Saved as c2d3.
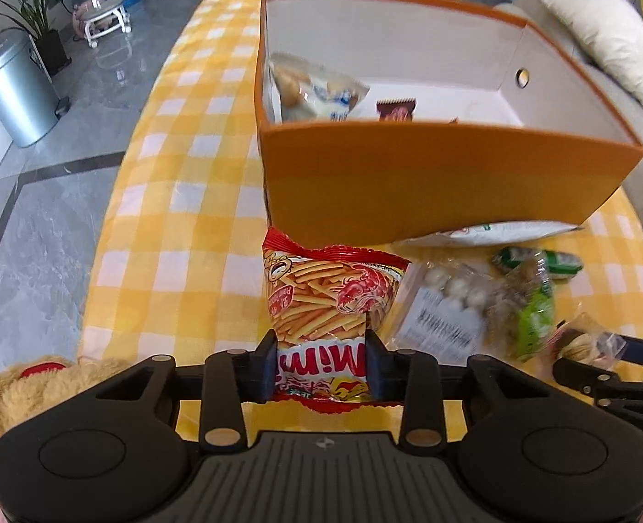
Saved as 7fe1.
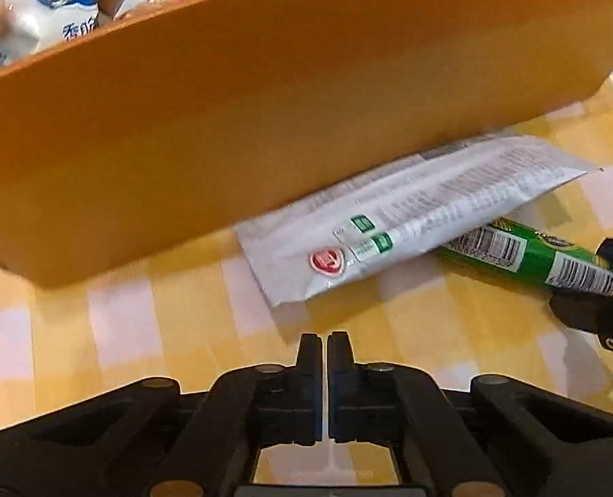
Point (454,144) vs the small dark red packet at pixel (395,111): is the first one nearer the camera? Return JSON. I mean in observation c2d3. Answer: {"result": true}
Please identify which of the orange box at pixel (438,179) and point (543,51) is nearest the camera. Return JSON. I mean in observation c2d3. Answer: {"result": "orange box at pixel (438,179)"}
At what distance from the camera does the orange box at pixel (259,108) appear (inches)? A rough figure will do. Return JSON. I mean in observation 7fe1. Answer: {"result_in": 6}
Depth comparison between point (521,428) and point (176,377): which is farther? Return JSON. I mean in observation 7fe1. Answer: {"result": "point (176,377)"}
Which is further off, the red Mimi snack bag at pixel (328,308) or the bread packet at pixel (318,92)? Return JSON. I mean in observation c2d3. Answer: {"result": "bread packet"}
